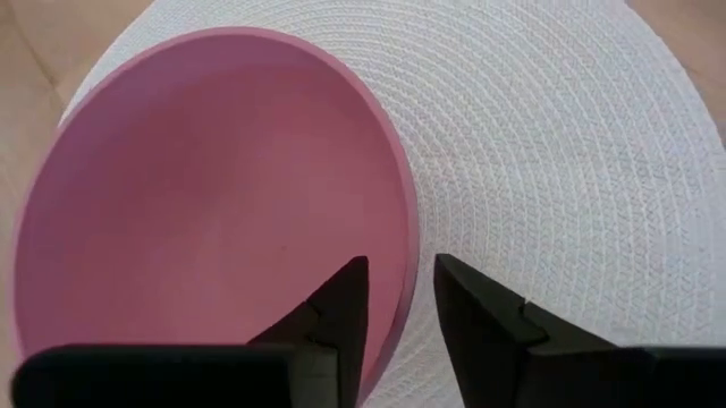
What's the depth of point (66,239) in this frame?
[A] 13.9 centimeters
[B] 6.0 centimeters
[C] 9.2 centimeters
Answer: A
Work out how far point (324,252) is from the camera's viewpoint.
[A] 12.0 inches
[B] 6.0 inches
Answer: B
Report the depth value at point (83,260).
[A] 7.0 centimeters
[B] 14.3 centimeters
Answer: B
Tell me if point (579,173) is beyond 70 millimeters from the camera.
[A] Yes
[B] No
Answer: A
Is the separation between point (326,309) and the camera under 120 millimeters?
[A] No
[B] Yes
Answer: B
